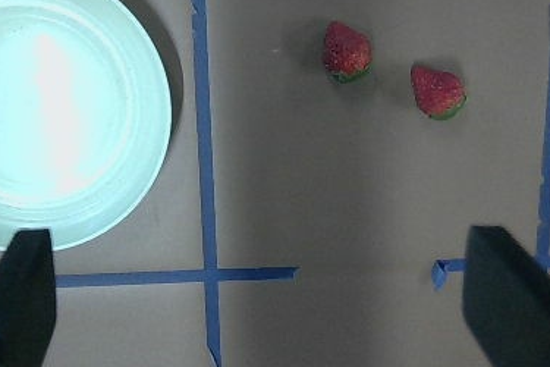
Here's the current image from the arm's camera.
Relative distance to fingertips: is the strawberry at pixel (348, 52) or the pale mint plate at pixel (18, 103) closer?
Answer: The strawberry
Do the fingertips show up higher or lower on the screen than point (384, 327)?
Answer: Higher
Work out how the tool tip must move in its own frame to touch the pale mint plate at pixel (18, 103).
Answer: Left: 146 mm; down: 38 mm; forward: 299 mm
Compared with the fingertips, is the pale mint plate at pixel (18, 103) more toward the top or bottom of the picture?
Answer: Top
